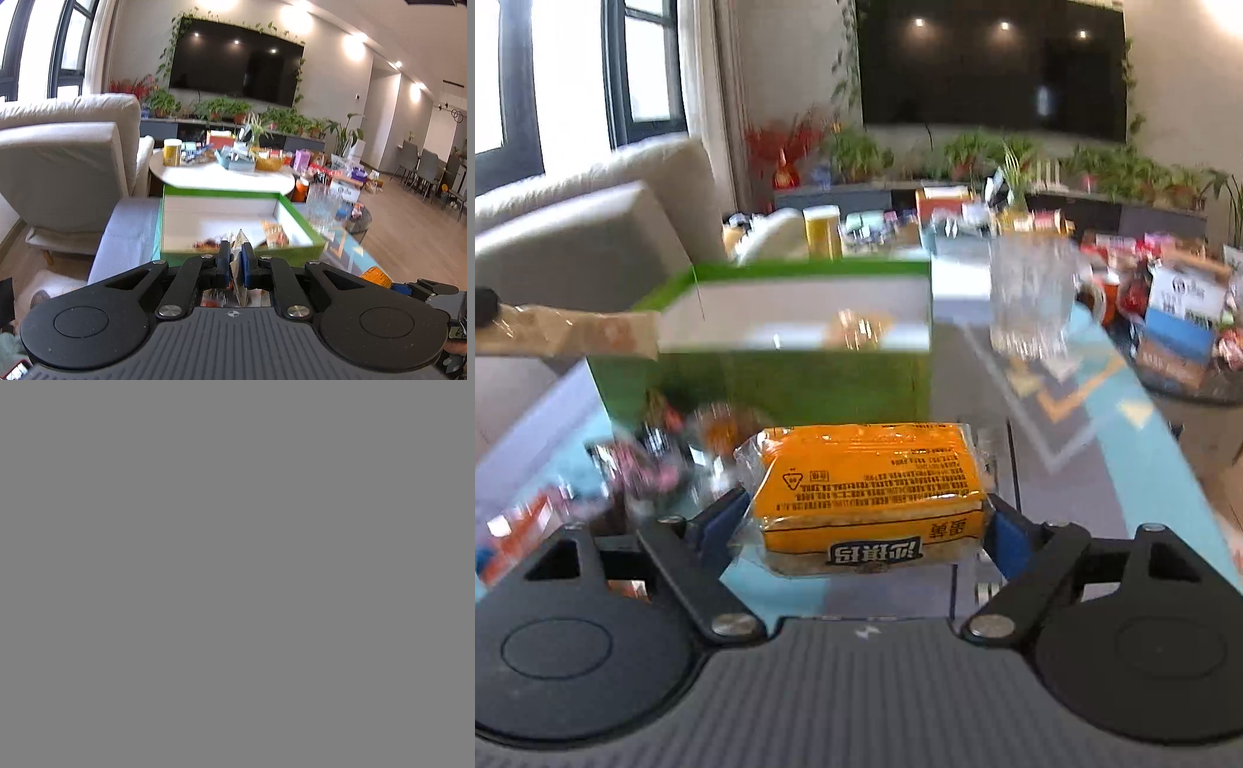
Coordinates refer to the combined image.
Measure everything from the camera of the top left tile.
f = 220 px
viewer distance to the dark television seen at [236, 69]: 8 ft
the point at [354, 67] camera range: 9 ft
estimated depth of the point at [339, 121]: 10 ft
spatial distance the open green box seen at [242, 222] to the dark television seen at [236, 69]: 8 ft
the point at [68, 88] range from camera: 5 ft
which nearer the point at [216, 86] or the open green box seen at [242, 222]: The open green box seen at [242, 222]
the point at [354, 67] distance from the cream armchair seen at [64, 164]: 12 ft
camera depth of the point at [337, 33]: 8 ft
